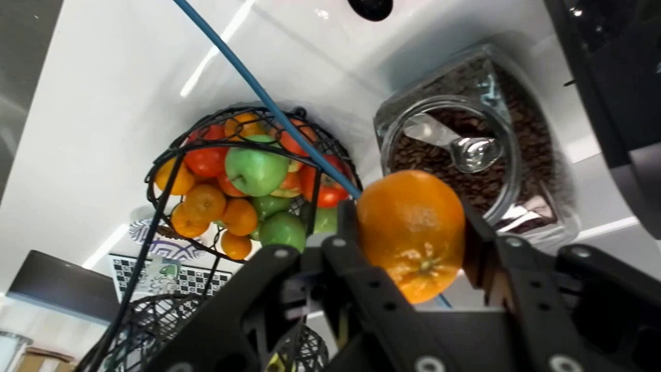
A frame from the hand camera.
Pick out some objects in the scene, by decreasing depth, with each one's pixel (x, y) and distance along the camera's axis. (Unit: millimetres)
1. green apple: [326, 219], 585 mm
2. green apple: [265, 206], 570 mm
3. green apple: [282, 228], 561 mm
4. red tomato: [224, 183], 523 mm
5. red tomato: [209, 162], 493 mm
6. red tomato: [331, 192], 485 mm
7. green apple: [253, 172], 422 mm
8. metal scoop: [469, 155], 390 mm
9. clear coffee bean jar: [529, 192], 310 mm
10. black coffee machine: [612, 48], 237 mm

